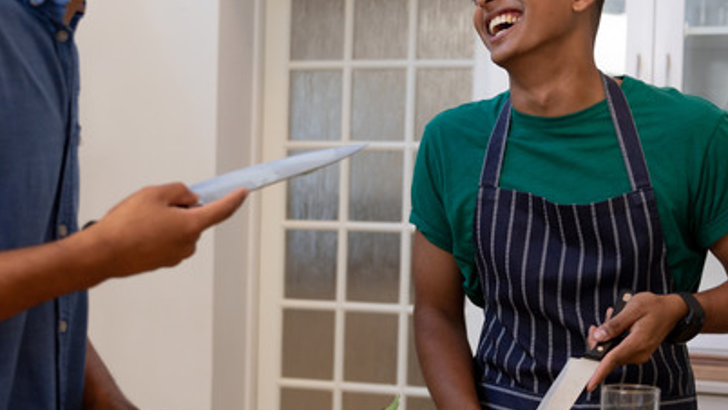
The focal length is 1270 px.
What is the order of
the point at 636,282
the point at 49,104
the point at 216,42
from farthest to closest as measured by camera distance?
1. the point at 216,42
2. the point at 636,282
3. the point at 49,104

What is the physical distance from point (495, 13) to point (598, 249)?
44 cm

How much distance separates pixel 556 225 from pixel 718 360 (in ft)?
4.69

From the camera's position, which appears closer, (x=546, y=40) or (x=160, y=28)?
(x=546, y=40)

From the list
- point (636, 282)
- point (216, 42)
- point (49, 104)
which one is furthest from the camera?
point (216, 42)

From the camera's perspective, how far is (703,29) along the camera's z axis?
132 inches

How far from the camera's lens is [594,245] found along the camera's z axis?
202 centimetres

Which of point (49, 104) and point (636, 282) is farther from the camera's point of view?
point (636, 282)

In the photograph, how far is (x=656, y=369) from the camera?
2.02m

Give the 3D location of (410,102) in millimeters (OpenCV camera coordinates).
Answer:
(149, -330, 4122)

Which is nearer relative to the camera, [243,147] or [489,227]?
[489,227]

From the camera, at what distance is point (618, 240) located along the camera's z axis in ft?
6.60

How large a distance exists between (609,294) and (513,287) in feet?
0.50

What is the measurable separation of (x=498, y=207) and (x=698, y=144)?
0.34m

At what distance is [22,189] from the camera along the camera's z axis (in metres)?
1.25

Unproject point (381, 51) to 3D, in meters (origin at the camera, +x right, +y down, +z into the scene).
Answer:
(0.06, -0.50, 4.16)

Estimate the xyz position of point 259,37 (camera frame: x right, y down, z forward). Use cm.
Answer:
(-35, -56, 425)

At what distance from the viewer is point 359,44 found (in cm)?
418

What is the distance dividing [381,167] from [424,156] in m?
1.92

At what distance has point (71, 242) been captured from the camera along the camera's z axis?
3.75 ft

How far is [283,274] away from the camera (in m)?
4.27

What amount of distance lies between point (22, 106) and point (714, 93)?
248 centimetres

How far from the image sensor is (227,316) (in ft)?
13.6
